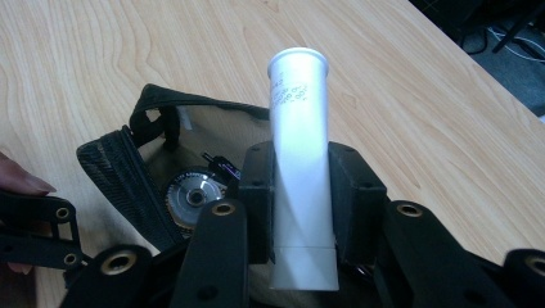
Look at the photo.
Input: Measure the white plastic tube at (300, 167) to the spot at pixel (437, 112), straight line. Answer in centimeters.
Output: 25.3
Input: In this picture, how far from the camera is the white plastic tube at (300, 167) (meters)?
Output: 0.093
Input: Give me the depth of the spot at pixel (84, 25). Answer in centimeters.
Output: 27.2
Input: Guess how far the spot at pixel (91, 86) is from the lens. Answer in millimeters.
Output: 237
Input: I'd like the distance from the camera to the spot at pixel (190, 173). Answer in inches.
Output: 7.5
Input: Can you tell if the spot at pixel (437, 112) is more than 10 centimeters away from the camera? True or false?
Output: True
